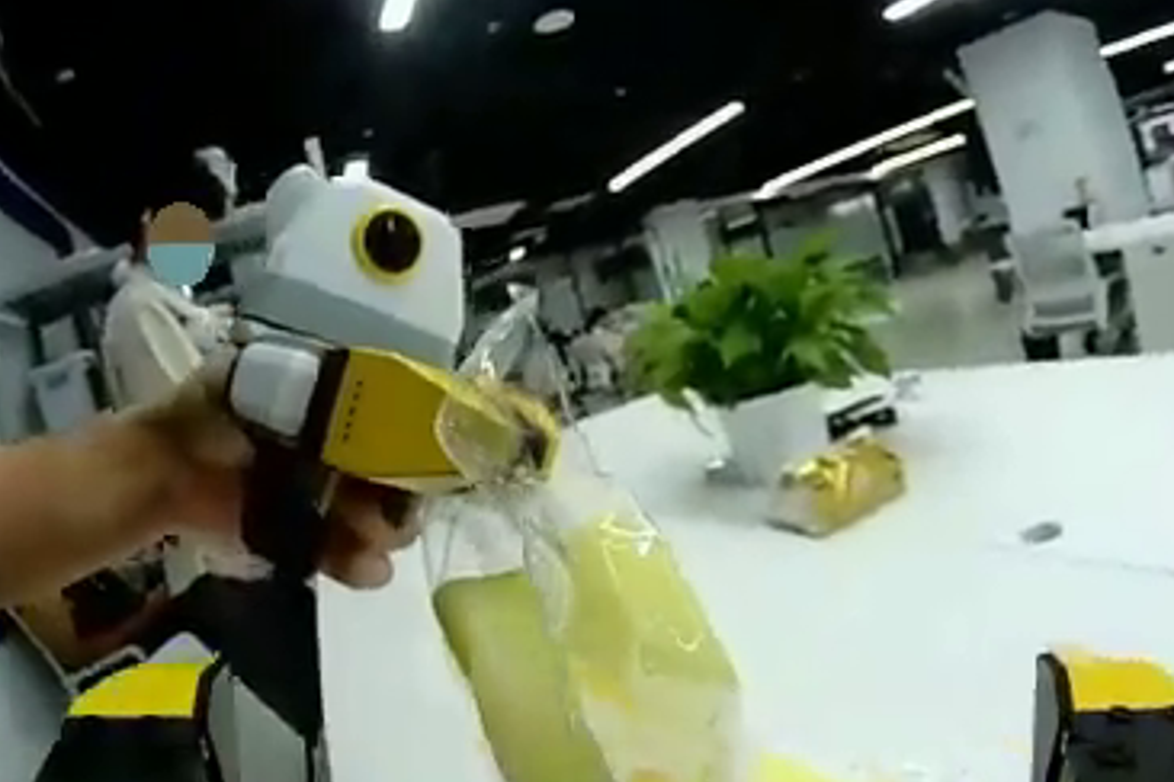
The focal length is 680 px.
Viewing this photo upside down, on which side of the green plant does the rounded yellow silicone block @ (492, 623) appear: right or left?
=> right
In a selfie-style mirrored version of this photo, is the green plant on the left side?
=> yes
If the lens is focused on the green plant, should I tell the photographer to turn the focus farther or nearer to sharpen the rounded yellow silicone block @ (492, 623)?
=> nearer
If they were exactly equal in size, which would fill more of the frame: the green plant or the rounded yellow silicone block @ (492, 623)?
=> the rounded yellow silicone block
